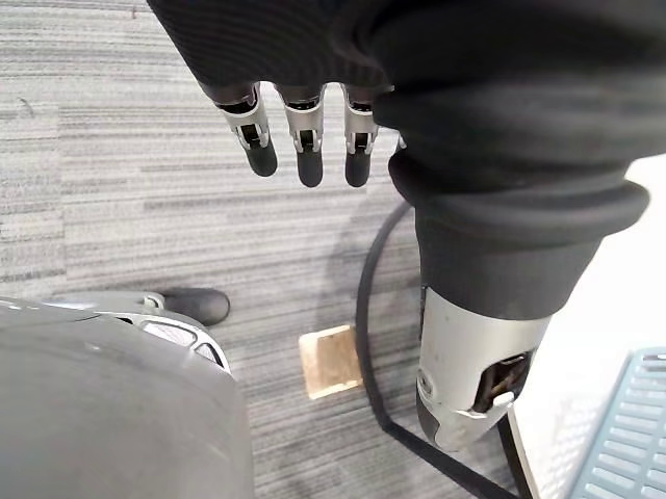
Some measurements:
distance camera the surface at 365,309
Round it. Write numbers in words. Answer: sixty centimetres
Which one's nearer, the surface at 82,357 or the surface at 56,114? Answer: the surface at 82,357
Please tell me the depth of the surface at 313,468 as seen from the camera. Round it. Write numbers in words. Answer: fifty-three centimetres
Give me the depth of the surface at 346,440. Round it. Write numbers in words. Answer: fifty-five centimetres
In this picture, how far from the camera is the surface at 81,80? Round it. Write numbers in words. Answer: fifty-six centimetres
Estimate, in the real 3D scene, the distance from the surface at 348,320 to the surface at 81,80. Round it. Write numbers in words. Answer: sixty-four centimetres
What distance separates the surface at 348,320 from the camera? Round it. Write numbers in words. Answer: sixty centimetres
